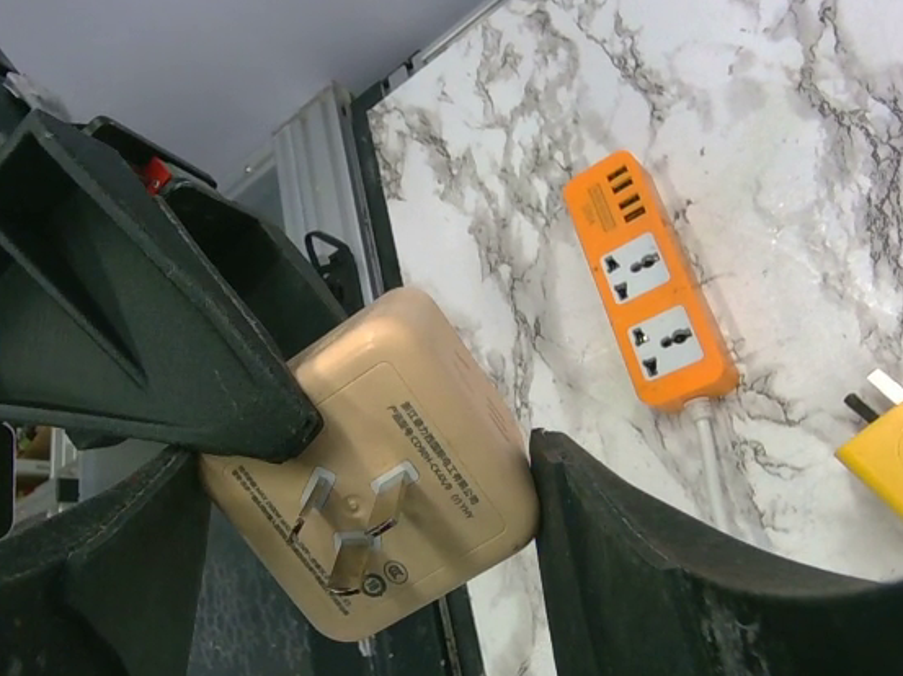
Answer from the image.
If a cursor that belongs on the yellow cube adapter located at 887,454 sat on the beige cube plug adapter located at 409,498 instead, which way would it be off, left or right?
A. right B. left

B.

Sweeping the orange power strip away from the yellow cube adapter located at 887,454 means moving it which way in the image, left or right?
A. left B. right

A.

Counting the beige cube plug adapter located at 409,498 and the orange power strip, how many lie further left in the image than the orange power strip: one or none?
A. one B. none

A.

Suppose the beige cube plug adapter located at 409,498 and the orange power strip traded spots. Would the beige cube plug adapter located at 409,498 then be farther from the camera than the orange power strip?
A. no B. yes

B.

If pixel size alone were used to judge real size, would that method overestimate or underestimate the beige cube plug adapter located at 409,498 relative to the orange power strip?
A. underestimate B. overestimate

B.

